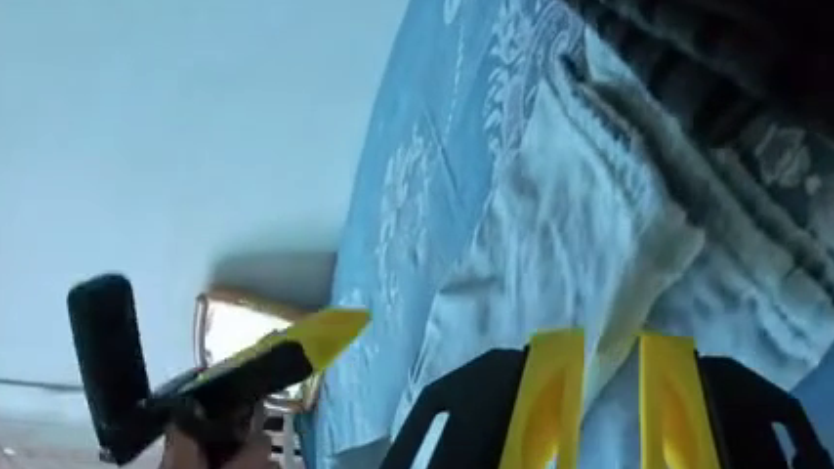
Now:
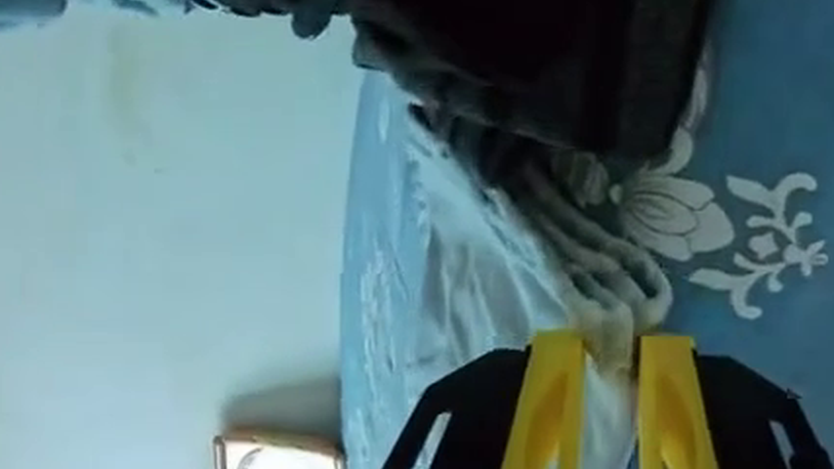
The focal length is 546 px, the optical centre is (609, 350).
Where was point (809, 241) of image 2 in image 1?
out of view
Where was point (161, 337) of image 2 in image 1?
[160, 181]
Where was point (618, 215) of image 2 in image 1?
[808, 206]
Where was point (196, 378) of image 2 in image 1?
[189, 228]
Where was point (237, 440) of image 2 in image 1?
[221, 300]
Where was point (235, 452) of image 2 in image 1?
[216, 309]
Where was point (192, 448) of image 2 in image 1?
[173, 297]
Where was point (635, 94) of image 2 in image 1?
out of view
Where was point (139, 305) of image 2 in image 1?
[144, 145]
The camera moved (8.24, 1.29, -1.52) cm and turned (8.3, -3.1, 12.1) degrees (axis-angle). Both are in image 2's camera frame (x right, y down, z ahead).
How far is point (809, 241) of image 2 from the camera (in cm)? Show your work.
Match in image 1: out of view, so can't triangulate
Depth by eye: about 23.6 cm
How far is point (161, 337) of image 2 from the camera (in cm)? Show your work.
Match in image 1: (160, 181)
Lens distortion: too large to triangulate
Depth by eye: about 119.2 cm
